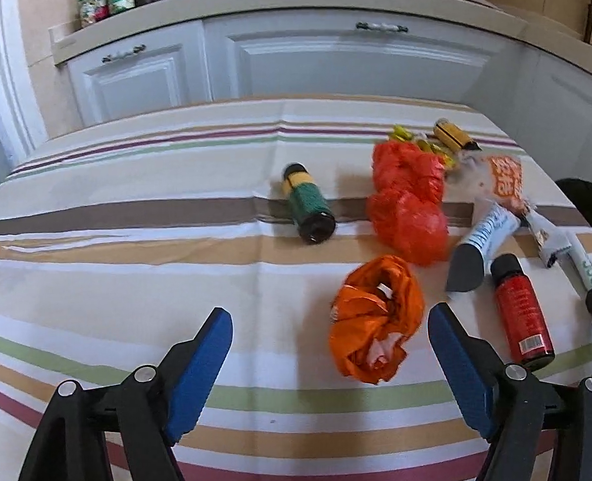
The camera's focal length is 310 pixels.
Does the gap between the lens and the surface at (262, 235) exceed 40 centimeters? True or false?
false

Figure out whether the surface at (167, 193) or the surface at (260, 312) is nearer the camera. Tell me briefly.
The surface at (260, 312) is closer to the camera.

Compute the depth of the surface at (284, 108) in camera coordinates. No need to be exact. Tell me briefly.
Roughly 35 centimeters from the viewpoint.

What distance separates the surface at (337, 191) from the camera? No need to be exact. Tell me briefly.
The surface at (337, 191) sits about 23 centimeters away.

